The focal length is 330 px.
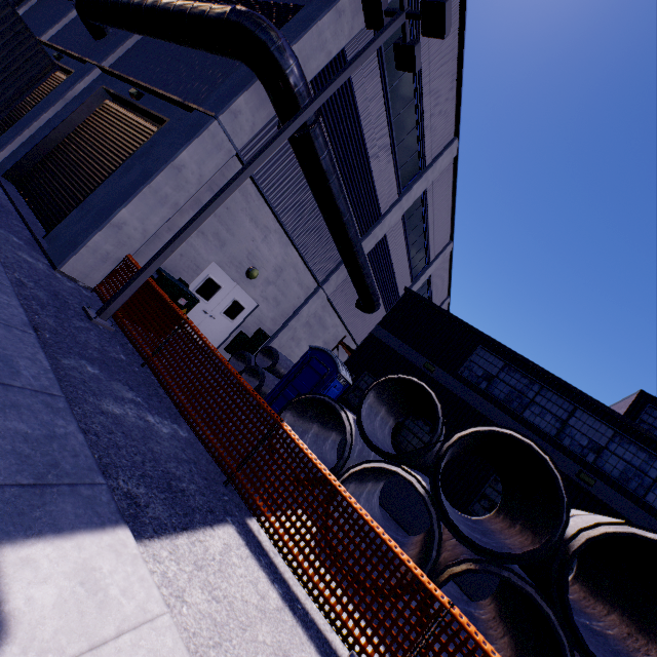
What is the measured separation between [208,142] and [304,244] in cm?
530

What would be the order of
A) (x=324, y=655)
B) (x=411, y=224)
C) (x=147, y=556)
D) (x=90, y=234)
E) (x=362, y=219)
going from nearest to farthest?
(x=147, y=556), (x=324, y=655), (x=90, y=234), (x=362, y=219), (x=411, y=224)

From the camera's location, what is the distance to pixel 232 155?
8.62 m

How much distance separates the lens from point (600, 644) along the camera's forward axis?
5.34 meters

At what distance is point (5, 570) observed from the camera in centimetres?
192

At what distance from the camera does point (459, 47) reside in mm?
12695

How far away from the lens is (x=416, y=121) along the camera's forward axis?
13.6 metres

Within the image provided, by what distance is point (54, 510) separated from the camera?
2451 millimetres

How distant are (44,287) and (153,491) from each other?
15.9 ft

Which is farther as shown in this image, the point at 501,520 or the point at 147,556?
the point at 501,520

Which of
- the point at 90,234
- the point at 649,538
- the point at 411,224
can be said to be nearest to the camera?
the point at 649,538

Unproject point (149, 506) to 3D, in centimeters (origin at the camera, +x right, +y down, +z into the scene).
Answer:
(-187, 186, 343)

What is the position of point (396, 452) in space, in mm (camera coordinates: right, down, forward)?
(2632, 4769, 12664)

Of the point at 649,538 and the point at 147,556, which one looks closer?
the point at 147,556

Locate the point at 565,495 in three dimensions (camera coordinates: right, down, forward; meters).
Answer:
(3.68, 2.59, 5.11)

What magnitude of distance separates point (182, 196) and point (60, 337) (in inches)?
189

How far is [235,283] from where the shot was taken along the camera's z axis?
455 inches

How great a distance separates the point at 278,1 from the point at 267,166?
5.00 meters

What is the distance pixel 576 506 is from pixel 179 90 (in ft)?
57.4

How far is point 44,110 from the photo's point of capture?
11.5m

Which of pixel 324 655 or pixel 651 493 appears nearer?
pixel 324 655

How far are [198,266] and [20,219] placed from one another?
4.49 metres

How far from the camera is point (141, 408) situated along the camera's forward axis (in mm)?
5031
